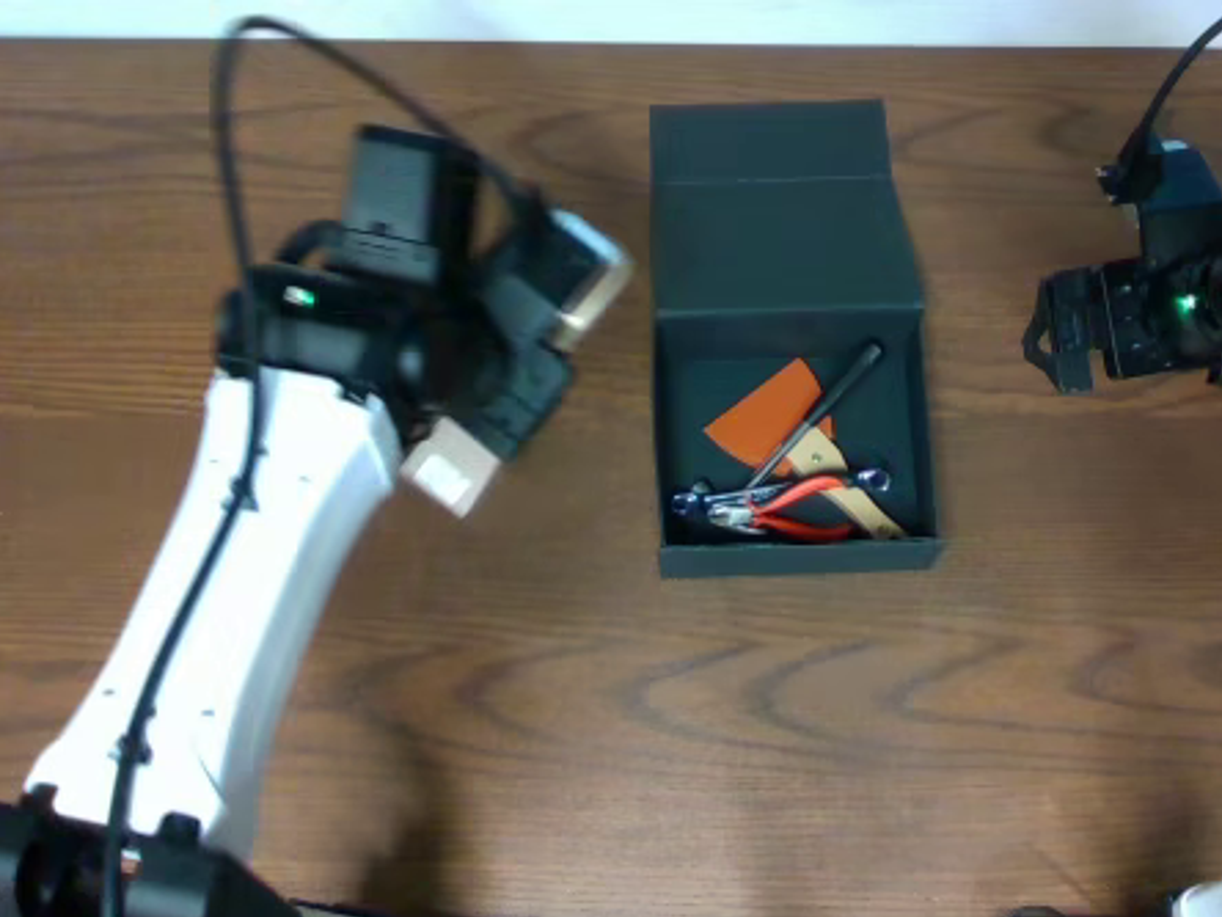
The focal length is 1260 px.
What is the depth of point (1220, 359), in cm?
70.7
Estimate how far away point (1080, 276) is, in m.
0.709
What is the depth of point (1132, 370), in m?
0.692
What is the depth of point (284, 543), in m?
0.459
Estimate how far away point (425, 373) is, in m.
0.533
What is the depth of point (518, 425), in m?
0.682
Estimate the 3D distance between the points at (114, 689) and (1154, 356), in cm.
53.8
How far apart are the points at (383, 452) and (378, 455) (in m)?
0.007
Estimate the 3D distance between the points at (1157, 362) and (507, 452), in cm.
36.1
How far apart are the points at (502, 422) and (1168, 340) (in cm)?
36.7
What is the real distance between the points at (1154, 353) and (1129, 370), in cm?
1.8
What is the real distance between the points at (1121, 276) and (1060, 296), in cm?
3.4
